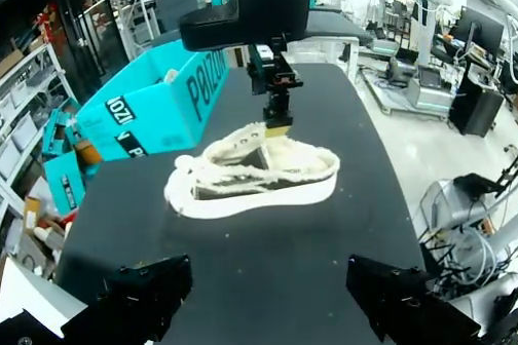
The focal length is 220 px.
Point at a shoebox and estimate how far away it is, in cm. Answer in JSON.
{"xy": [142, 115], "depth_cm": 34.6}
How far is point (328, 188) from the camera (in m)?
0.315
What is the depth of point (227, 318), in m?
0.230
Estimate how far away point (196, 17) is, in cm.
14.0
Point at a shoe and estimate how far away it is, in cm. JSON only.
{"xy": [247, 171], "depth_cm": 24.4}
